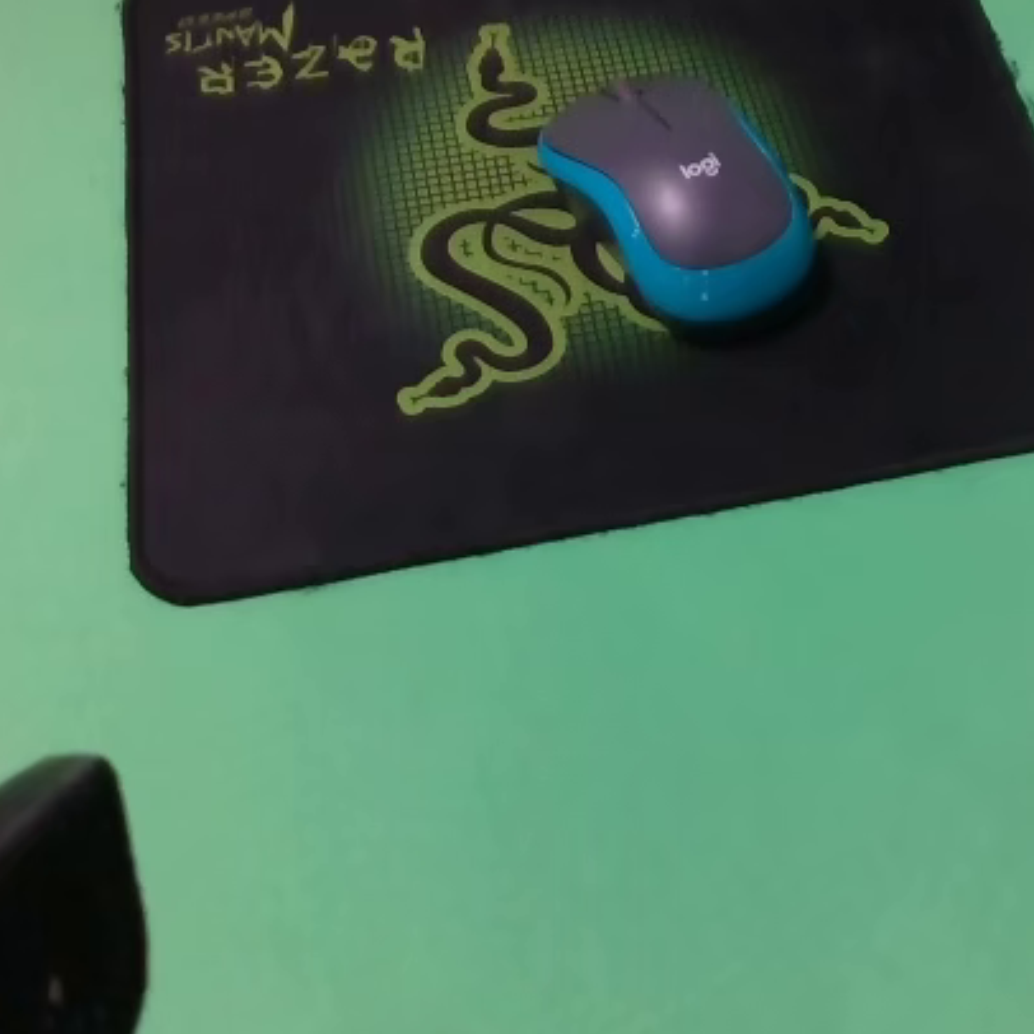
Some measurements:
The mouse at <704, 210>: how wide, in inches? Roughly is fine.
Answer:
2 inches
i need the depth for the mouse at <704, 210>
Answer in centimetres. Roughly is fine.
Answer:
42 centimetres
